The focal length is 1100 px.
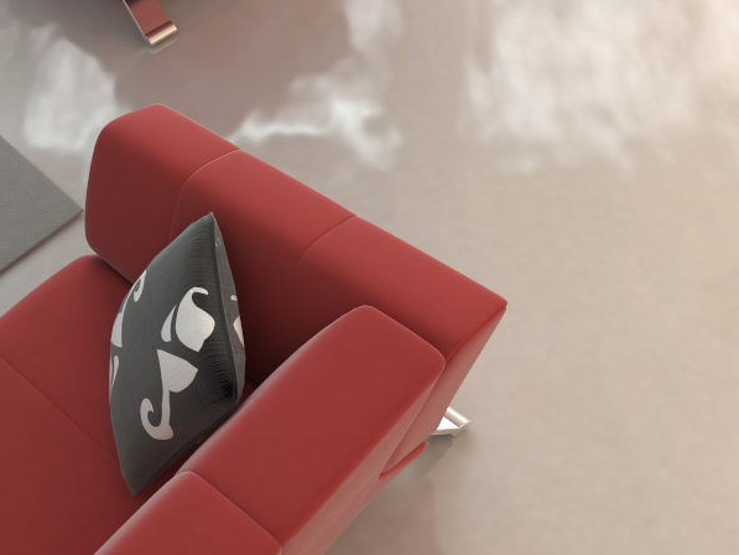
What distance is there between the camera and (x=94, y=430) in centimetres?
216

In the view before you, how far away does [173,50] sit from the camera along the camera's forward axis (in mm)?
3321

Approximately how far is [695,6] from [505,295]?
1.22m

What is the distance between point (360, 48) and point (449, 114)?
0.38 m

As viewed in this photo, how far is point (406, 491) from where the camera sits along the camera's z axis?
2.49 m

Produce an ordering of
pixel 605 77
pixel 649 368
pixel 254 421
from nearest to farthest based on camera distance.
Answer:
pixel 254 421 < pixel 649 368 < pixel 605 77

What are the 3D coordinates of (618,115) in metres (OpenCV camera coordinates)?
(0.69, -0.45, 3.12)

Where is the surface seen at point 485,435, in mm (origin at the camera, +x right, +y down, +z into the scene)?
(263, 358, 2566)

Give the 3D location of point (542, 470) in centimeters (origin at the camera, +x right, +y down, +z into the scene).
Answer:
(38, 43, 252)

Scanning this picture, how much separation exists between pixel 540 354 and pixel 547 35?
43.8 inches

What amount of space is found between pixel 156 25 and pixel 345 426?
1972mm

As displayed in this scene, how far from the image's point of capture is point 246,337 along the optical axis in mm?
2143

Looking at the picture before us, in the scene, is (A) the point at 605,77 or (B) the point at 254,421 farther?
(A) the point at 605,77

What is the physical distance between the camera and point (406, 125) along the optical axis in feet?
10.2

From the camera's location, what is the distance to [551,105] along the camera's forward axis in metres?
3.15

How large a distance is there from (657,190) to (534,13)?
0.75 meters

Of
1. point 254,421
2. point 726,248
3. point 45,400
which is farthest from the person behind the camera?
point 726,248

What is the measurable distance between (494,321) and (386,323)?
194 millimetres

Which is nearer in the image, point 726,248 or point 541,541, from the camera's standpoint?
point 541,541

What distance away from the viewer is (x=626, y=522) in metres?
2.45

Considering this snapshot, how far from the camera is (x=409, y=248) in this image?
2.02 metres

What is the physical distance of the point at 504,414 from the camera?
2.60 m

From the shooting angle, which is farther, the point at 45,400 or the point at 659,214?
the point at 659,214
